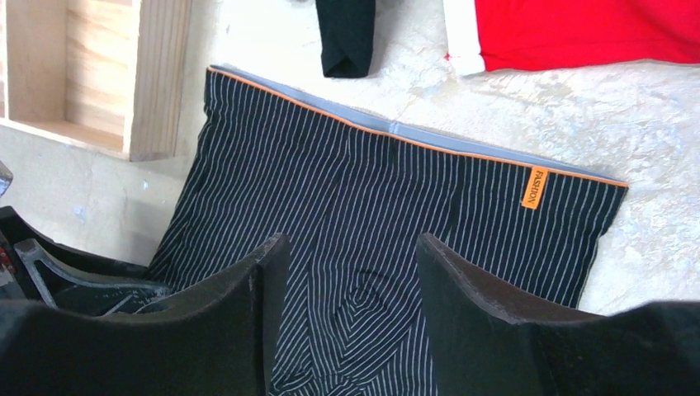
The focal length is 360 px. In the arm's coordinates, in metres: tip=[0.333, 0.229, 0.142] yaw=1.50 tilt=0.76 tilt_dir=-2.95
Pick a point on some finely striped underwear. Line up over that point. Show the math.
Finely striped underwear: at (322, 173)
Where the gripper would land: (394, 197)
Gap right in the image ≈ -0.057 m
Gap up in the image ≈ 0.016 m
Image right, in the arm's axes = (cos(yaw), sin(yaw)) = (cos(1.50), sin(1.50)) = (0.071, 0.997)
Image up, in the arm's axes = (-sin(yaw), cos(yaw)) = (-0.997, 0.071)
Move = gap right * image right + gap up * image up = -0.057 * (0.071, 0.997) + 0.016 * (-0.997, 0.071) = (-0.020, -0.056) m
New position = tip + move = (0.333, 0.229) + (-0.020, -0.056) = (0.313, 0.173) m
Distance to move = sqrt((-0.020)^2 + (-0.056)^2) = 0.059 m
Lined up before moving (within 0.02 m)? 0.059 >= 0.02, so no
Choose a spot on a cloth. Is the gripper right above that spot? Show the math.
Cloth: at (533, 35)
Where the gripper would land: (394, 197)
Gap right in the image ≈ 0.088 m
Gap up in the image ≈ 0.108 m
Image right, in the arm's axes = (cos(yaw), sin(yaw)) = (cos(1.50), sin(1.50)) = (0.071, 0.997)
Image up, in the arm's axes = (-sin(yaw), cos(yaw)) = (-0.997, 0.071)
Move = gap right * image right + gap up * image up = 0.088 * (0.071, 0.997) + 0.108 * (-0.997, 0.071) = (-0.101, 0.095) m
New position = tip + move = (0.333, 0.229) + (-0.101, 0.095) = (0.232, 0.324) m
Distance to move = sqrt((-0.101)^2 + 0.095^2) = 0.139 m
Lined up (within 0.02 m)? 0.139 >= 0.02, so no
